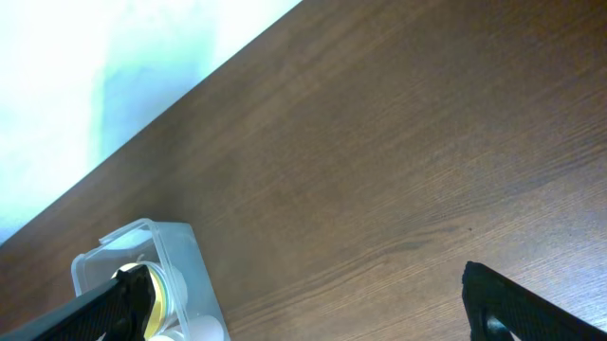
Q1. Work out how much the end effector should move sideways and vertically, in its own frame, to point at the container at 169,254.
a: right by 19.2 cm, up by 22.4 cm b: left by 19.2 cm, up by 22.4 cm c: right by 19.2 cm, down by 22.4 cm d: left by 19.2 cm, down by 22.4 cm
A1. d

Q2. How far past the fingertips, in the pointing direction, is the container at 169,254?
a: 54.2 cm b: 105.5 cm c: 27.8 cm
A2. c

